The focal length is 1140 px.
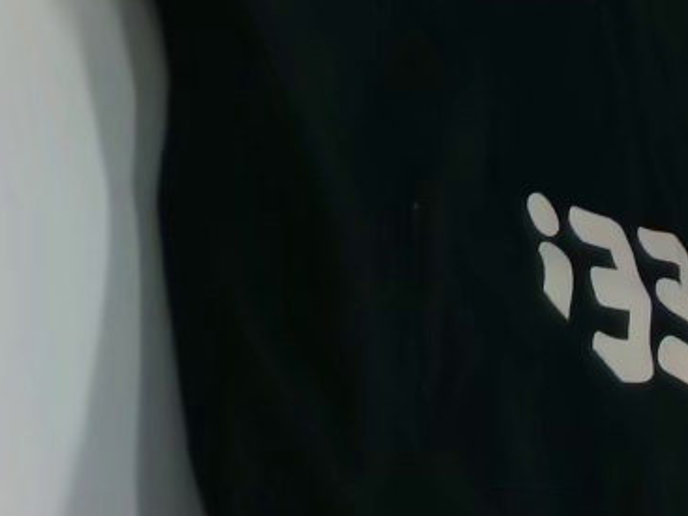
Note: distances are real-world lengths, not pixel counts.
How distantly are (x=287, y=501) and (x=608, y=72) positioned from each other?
0.759ft

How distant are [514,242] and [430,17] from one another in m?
0.062

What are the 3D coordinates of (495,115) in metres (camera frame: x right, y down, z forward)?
(0.042, -0.039, 0.318)

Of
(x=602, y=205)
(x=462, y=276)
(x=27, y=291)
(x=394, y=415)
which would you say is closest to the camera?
(x=27, y=291)

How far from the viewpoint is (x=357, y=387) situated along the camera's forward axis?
21.6cm

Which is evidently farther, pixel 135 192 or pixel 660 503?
pixel 660 503

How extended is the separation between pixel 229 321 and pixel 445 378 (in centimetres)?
6.5

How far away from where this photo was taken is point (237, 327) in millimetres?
208

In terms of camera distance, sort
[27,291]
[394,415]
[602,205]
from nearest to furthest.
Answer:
[27,291] < [394,415] < [602,205]

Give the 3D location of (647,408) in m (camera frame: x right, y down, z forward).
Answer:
(0.086, 0.043, 0.325)

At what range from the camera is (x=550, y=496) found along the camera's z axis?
0.273m

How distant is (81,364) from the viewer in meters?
0.194

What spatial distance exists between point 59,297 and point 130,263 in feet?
0.059

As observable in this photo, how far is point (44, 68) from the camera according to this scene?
211 millimetres

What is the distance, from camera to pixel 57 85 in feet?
0.694

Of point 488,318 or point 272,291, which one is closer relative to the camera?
point 272,291

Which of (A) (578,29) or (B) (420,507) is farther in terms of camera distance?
(A) (578,29)

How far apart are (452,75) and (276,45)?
0.287ft

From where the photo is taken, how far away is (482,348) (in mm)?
270

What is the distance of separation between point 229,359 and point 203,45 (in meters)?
0.061

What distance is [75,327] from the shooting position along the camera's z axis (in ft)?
0.644

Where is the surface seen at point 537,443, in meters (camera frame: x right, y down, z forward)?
(0.047, 0.045, 0.276)

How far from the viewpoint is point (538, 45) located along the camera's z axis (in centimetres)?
35.0
